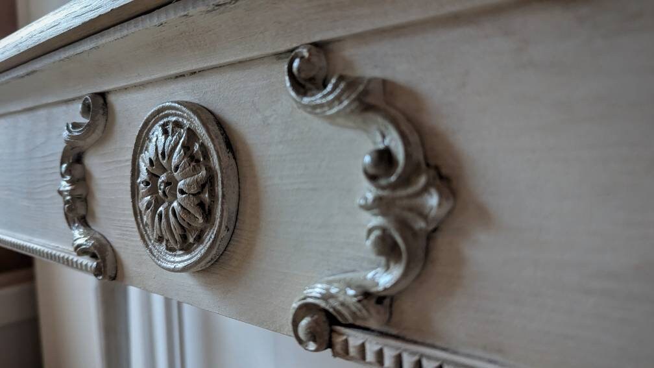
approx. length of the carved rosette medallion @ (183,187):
3 inches
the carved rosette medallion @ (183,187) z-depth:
12 inches
